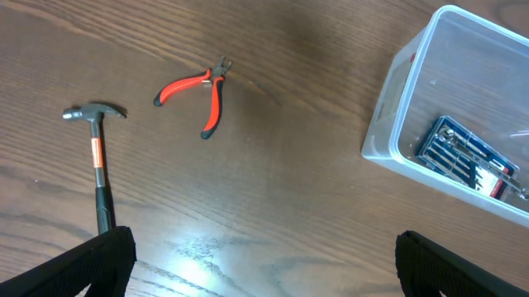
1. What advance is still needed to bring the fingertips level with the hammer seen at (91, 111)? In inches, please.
9.4 inches
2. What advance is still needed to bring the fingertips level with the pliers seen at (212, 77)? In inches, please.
11.2 inches
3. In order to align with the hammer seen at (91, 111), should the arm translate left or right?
left
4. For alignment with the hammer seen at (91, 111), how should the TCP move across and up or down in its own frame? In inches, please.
8.4 inches left, 1.2 inches down
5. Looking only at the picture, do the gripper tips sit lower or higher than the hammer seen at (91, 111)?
lower
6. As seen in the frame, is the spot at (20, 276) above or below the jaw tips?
below
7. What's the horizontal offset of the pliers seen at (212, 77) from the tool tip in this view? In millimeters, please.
70 millimeters left
